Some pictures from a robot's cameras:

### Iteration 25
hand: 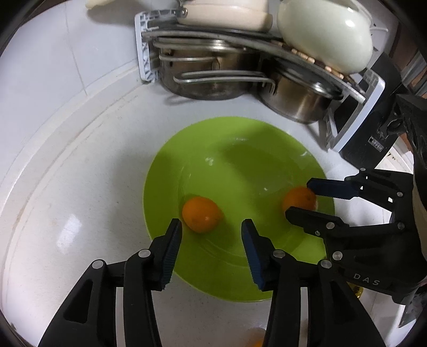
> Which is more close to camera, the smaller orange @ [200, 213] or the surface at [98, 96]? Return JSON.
{"value": "smaller orange @ [200, 213]"}
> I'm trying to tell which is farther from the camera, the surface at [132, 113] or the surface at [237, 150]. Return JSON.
{"value": "surface at [132, 113]"}
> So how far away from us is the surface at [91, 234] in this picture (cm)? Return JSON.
{"value_cm": 14.0}
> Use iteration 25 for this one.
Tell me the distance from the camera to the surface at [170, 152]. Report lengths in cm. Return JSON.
{"value_cm": 18.1}

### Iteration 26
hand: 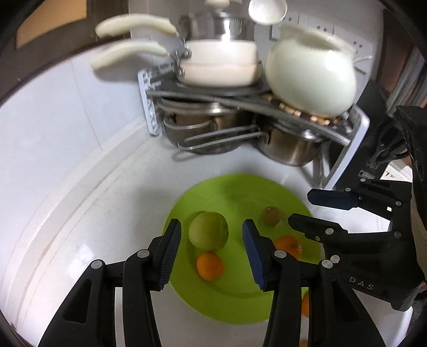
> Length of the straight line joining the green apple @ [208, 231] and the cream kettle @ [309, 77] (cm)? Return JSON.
{"value_cm": 22.7}
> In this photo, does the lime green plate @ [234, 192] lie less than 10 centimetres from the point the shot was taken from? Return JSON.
{"value": false}
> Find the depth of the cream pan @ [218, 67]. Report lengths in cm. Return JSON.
{"value_cm": 21.4}
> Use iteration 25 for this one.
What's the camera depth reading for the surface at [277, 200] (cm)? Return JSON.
{"value_cm": 17.7}
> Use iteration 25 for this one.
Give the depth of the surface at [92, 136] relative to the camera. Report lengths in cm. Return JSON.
{"value_cm": 21.1}
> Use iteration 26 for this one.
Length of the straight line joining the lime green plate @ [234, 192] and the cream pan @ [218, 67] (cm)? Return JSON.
{"value_cm": 20.5}
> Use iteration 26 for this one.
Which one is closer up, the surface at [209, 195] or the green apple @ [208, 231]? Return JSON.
{"value": "green apple @ [208, 231]"}
